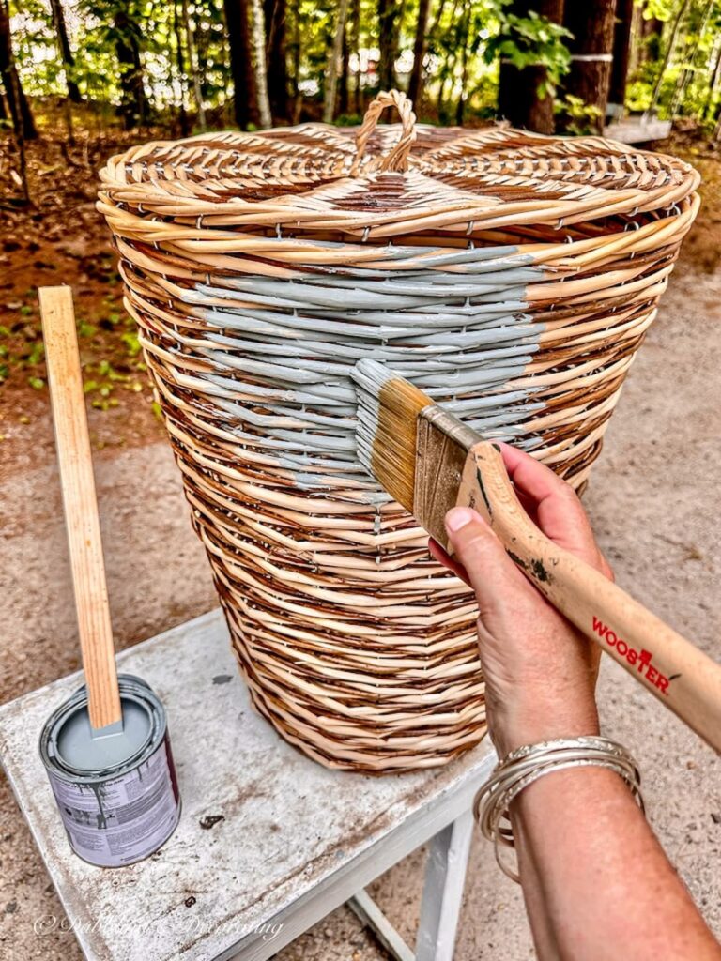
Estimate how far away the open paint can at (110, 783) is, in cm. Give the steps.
Endpoints: (83, 685), (140, 860)
Real span ≈ 22.0 cm
Span in pixels = √((140 - 83)² + (860 - 685)²) = 184 px
Focal length ≈ 730 px
Distance = focal length · real span / span in pixels = 730 · 22.0 / 184 = 87.3 cm
